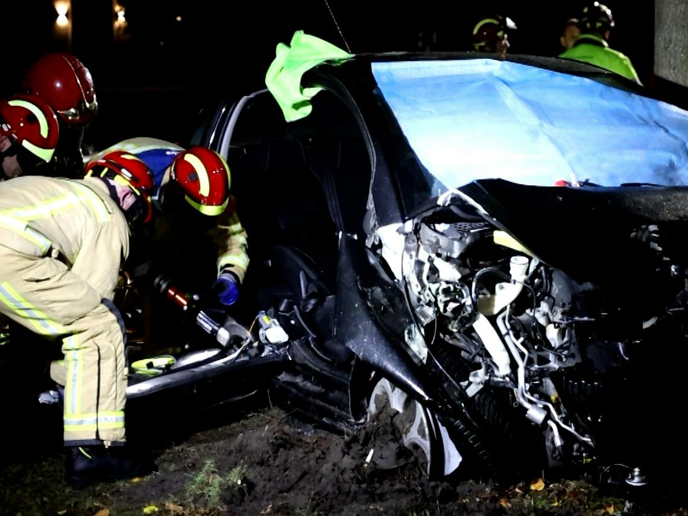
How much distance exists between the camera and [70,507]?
4415mm

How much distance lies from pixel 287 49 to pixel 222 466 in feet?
6.54

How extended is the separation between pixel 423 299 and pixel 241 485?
110cm

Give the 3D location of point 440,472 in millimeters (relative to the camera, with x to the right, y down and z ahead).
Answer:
(377, 840, 4299)

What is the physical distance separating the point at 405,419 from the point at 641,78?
12.8 meters

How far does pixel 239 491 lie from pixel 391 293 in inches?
39.4

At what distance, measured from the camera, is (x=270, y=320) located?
5.10 meters

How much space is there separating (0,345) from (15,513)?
1336mm

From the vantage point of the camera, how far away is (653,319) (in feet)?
12.2

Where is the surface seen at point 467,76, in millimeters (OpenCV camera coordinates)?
(571, -844, 5107)

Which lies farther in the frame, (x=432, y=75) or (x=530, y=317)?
(x=432, y=75)

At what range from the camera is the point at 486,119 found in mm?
4749

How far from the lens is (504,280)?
3.97m

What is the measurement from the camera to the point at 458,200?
13.3ft

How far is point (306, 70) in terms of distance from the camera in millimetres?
5102

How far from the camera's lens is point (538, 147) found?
4.59 metres

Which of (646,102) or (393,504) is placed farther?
(646,102)

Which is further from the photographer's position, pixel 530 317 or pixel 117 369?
pixel 117 369

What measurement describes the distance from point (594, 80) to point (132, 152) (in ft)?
7.47

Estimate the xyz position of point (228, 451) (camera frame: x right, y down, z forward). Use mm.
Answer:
(-499, 837, 4829)

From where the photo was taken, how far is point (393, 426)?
444 cm
